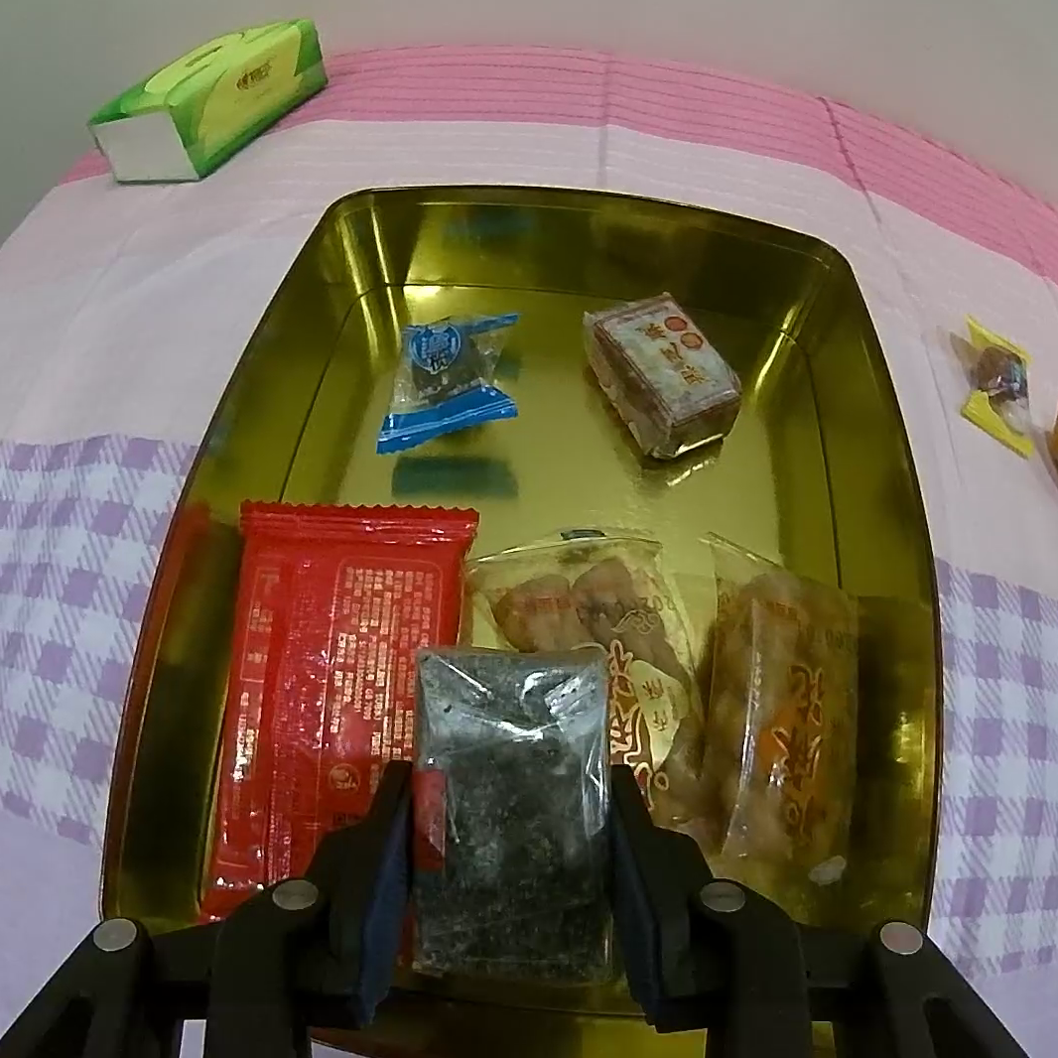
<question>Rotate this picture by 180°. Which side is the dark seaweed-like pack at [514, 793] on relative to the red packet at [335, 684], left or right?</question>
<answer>Left.</answer>
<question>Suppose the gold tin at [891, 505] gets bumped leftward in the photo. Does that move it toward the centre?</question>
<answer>Yes.</answer>
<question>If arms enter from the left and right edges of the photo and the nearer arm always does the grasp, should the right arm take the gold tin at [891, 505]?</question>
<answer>Yes.</answer>
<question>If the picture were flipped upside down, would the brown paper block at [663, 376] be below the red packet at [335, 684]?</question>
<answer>Yes.</answer>
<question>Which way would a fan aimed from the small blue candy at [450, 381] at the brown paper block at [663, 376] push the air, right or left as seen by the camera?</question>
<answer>Right.</answer>
